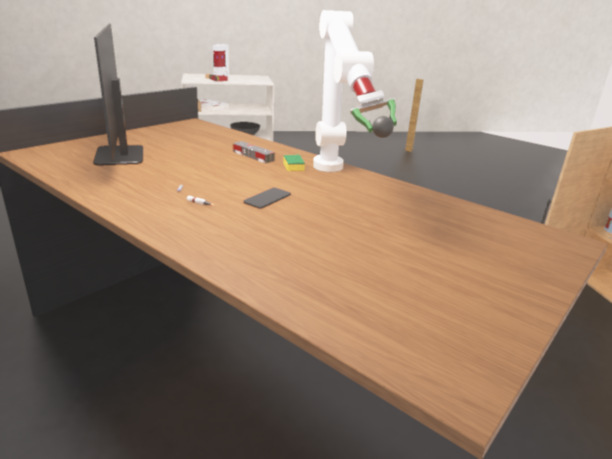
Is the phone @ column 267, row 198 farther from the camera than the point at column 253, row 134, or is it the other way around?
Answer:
the point at column 253, row 134
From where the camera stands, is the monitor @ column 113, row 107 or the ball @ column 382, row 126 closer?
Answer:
the ball
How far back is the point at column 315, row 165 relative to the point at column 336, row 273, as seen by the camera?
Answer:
65 cm
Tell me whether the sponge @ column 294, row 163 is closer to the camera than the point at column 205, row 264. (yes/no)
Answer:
no
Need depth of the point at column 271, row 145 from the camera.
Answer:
200 cm
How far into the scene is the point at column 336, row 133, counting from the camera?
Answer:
169 cm
